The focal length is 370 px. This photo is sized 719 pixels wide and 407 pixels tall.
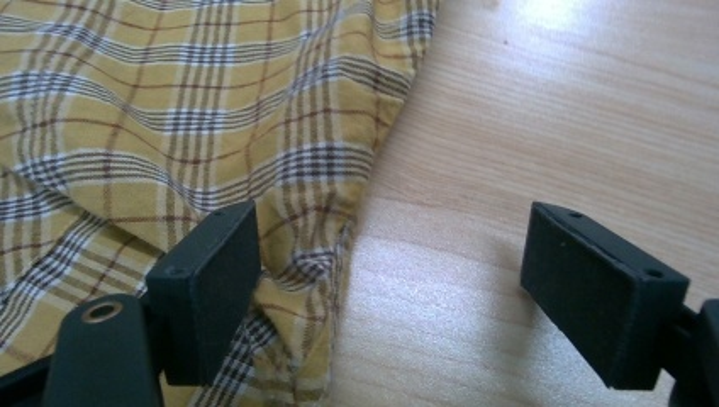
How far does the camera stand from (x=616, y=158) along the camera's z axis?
12.2 cm

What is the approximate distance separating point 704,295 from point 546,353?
0.051 m

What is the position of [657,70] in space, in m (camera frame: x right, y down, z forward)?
(0.110, -0.049, 0.135)

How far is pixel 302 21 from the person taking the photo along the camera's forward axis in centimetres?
15.1

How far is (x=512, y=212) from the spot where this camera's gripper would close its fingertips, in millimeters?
40

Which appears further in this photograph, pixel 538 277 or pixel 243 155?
pixel 243 155

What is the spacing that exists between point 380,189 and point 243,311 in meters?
0.059

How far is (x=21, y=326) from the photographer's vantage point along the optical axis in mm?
101

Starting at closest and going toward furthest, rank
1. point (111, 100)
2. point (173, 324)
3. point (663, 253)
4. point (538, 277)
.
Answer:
point (173, 324)
point (538, 277)
point (663, 253)
point (111, 100)

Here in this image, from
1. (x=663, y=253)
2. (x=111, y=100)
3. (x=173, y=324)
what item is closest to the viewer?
(x=173, y=324)

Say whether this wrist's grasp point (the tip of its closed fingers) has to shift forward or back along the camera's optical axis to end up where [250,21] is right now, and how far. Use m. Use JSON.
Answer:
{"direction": "forward", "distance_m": 0.040}

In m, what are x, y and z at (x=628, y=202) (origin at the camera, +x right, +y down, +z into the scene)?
(0.086, 0.000, 0.117)

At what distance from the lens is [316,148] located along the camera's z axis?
98mm

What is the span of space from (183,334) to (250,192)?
4.3 cm

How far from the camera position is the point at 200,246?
72 mm

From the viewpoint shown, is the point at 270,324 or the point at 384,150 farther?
the point at 384,150

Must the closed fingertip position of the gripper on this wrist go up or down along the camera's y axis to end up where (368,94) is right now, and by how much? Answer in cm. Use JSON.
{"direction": "up", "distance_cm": 4.0}

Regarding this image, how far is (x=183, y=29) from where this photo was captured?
0.151 meters

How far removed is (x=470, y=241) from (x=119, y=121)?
0.413 feet

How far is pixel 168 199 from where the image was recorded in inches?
3.96

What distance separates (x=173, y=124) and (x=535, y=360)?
136 mm

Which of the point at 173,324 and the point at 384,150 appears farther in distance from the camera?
the point at 384,150

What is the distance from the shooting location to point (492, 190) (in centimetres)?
12.0

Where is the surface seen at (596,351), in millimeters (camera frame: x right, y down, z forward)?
(44, 28, 68)

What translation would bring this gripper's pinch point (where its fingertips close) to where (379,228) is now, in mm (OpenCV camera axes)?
(-3, 1, 3)

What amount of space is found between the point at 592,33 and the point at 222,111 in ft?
0.480

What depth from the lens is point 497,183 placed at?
0.121 metres
